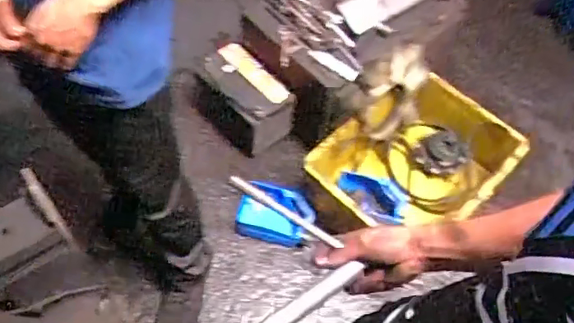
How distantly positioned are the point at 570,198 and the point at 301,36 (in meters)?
1.446

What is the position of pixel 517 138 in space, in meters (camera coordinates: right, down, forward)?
(0.723, -0.071, 1.726)

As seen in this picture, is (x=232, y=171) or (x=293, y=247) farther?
(x=232, y=171)

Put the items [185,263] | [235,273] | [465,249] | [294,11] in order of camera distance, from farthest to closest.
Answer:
[294,11] > [235,273] > [185,263] > [465,249]

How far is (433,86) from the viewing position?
1810 millimetres

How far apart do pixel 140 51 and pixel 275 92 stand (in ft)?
2.716

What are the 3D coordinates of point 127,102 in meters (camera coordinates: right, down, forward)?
(-0.284, -0.105, 0.984)

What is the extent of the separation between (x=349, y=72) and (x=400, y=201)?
0.445 m

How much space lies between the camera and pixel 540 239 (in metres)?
0.319

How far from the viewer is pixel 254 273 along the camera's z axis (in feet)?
5.174

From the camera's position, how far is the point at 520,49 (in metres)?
2.170

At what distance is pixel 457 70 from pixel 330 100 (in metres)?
0.685

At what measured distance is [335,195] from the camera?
1.630 metres

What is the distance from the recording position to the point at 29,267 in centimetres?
96.4

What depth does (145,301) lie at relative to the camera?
138.8cm

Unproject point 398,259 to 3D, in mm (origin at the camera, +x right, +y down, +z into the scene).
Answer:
(137, 119, 675)

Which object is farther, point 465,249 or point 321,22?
point 321,22

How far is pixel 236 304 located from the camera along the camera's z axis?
1.529 m

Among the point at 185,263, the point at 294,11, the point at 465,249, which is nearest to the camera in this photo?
the point at 465,249

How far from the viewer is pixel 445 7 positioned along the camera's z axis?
1914 millimetres

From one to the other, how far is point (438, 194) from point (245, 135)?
65.8cm

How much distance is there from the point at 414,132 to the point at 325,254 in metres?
1.198
